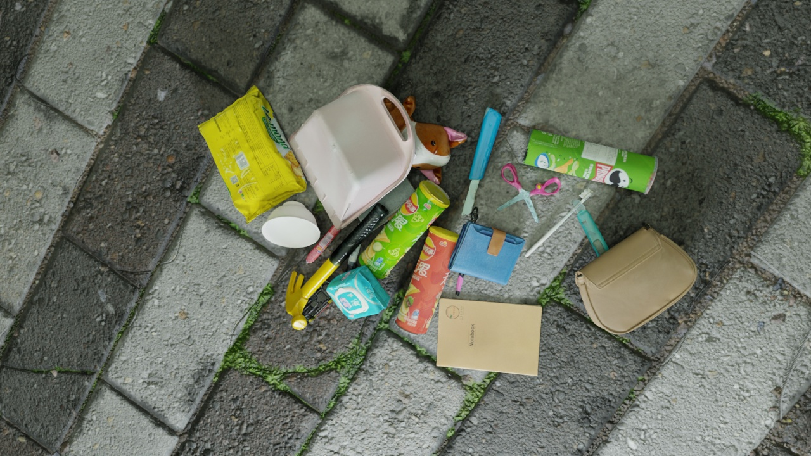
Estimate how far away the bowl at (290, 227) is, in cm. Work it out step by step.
Edge pixels: (261, 230), (319, 230)
True span parallel to the image plane ≈ 12.2 cm
Apparent span = 319 − 261 = 58 px
Focal length ≈ 580 px
Distance = focal length × true span ÷ apparent span = 580 × 12.2 ÷ 58 = 122.0 cm
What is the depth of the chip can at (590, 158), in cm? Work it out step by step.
Edge pixels: (528, 145), (655, 177)
True span parallel to the image plane ≈ 24.6 cm
Apparent span = √((655 − 528)² + (177 − 145)²) = 131 px
Distance = focal length × true span ÷ apparent span = 580 × 24.6 ÷ 131 = 108.9 cm
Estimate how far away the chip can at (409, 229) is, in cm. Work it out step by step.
Edge pixels: (440, 187), (370, 270)
True span parallel to the image plane ≈ 21.6 cm
Apparent span = √((440 − 370)² + (270 − 187)²) = 109 px
Distance = focal length × true span ÷ apparent span = 580 × 21.6 ÷ 109 = 114.9 cm
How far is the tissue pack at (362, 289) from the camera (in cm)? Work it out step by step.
Edge pixels: (342, 273), (372, 315)
True span parallel to the image plane ≈ 10.5 cm
Apparent span = √((372 − 342)² + (315 − 273)²) = 52 px
Distance = focal length × true span ÷ apparent span = 580 × 10.5 ÷ 52 = 117.1 cm
